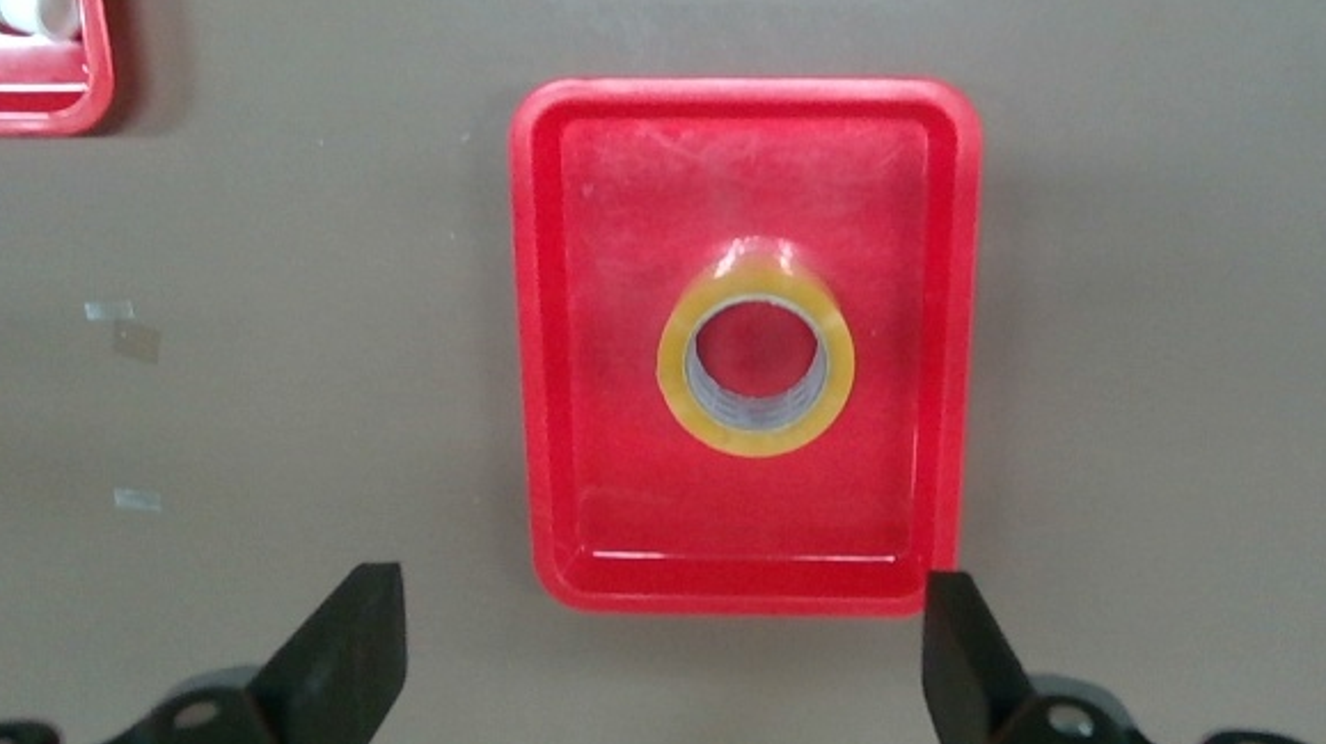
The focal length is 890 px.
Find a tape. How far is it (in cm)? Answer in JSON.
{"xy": [738, 424], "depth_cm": 51.6}
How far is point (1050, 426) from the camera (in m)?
0.556
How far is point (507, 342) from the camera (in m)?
0.556
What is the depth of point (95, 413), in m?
0.576
